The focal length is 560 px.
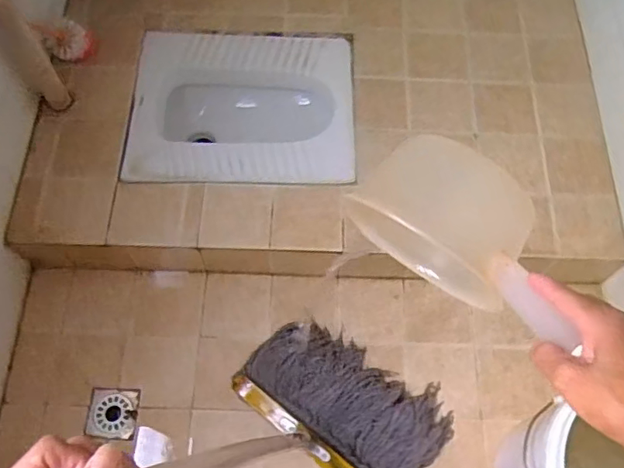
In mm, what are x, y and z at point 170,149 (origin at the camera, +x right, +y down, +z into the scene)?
(-311, -186, 1225)

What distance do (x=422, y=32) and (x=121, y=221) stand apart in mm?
834

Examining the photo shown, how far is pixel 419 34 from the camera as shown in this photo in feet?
4.45

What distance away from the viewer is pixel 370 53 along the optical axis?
1.33 metres

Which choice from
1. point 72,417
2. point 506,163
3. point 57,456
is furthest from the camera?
point 506,163

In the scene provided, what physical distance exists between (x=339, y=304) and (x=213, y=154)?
43.0 centimetres

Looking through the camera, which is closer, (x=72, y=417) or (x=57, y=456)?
(x=57, y=456)

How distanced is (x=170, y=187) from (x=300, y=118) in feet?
1.16

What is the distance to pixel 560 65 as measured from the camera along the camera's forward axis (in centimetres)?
134.6

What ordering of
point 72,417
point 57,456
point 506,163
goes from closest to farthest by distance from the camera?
point 57,456 < point 72,417 < point 506,163

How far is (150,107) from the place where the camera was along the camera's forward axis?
1233 millimetres

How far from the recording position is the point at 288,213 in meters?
1.17

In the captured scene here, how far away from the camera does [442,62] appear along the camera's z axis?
133.7cm

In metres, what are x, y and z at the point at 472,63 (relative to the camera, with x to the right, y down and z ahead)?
(0.390, -0.415, 1.356)

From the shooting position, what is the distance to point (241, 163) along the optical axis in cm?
121.5

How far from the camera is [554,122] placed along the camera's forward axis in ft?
4.11

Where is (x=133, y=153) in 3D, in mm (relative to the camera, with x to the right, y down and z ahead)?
(-386, -173, 1207)

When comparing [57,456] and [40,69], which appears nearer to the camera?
[57,456]

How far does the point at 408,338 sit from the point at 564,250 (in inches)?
14.69

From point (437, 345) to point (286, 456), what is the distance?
15.72 inches

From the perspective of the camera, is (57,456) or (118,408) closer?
(57,456)

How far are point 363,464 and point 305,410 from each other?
0.509 feet

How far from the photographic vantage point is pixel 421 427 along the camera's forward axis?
1.11m
